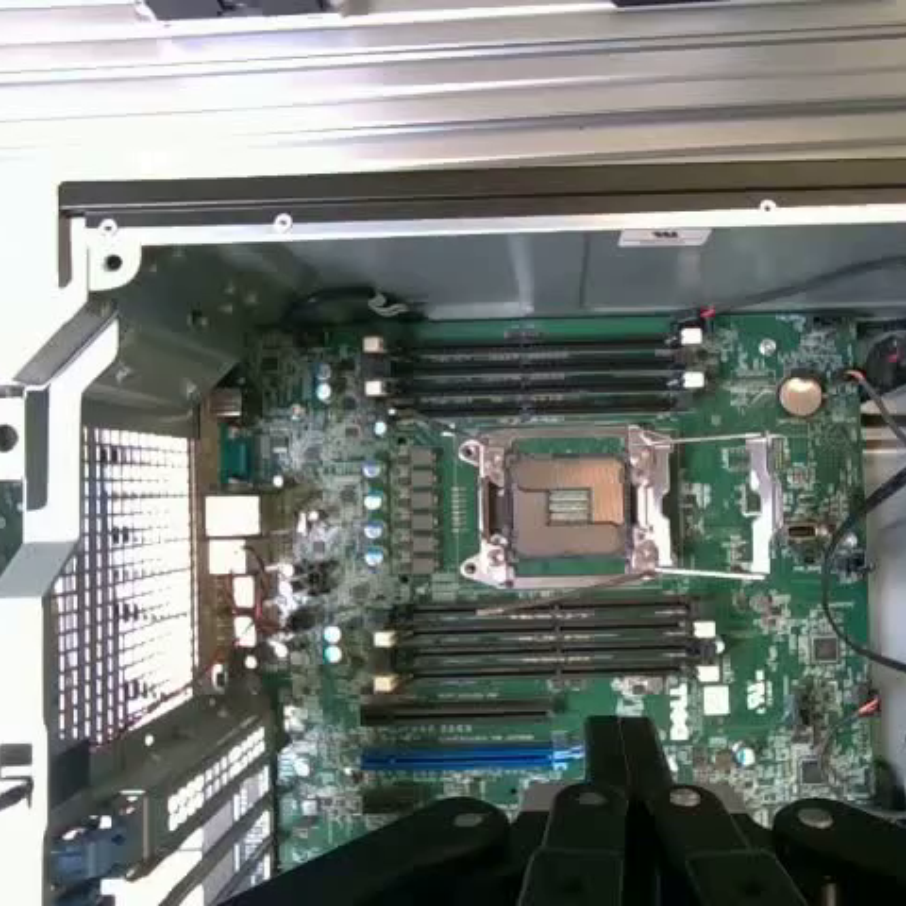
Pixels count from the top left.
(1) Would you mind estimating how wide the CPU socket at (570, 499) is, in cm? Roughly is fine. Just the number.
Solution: 9
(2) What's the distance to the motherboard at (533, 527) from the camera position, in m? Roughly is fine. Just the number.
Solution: 0.36
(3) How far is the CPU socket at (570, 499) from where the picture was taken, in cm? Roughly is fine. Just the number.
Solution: 36
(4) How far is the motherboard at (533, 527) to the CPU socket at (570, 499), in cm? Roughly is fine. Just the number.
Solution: 2
